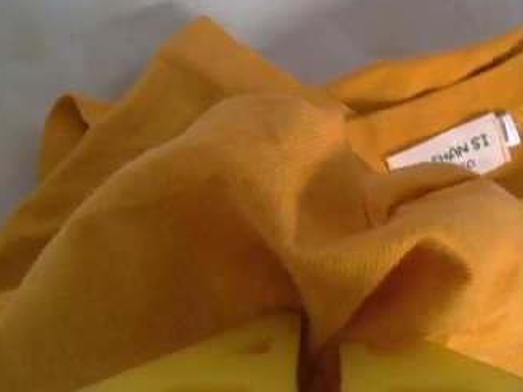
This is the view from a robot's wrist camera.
Which side of the gripper, left or right, faces toward the white tag at (455, 146) in the camera image?
A) left
B) right
Answer: B
Which side of the image centre is crowded by the white tag at (455, 146), left or right?
A) right
B) left
Answer: A
